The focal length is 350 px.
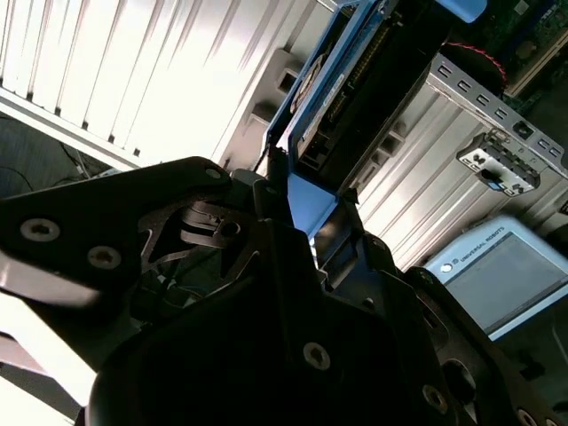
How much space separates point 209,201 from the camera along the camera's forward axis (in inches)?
4.16

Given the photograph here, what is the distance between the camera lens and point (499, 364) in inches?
3.67

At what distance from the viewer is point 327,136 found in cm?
14.0

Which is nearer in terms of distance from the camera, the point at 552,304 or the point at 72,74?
the point at 72,74

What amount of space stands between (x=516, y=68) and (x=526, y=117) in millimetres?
68

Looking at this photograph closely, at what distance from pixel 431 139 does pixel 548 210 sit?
23.0 centimetres

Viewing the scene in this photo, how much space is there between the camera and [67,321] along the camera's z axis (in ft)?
0.210

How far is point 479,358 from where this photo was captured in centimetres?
9.6

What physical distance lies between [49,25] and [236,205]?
488mm

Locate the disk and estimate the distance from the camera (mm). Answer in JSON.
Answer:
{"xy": [323, 84], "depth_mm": 147}

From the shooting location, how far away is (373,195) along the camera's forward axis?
54.1 centimetres

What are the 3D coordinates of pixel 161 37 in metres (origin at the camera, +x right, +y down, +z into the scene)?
(-0.153, -0.219, 0.439)

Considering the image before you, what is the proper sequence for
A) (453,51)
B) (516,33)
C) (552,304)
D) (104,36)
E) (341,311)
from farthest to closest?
(552,304), (104,36), (516,33), (453,51), (341,311)

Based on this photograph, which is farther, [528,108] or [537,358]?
[537,358]

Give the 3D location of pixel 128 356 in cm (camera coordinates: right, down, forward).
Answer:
(-2.6, 2.4, 5.8)

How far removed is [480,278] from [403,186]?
0.210 m

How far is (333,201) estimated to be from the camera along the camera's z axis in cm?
14.2

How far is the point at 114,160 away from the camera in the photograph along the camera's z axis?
1.739ft
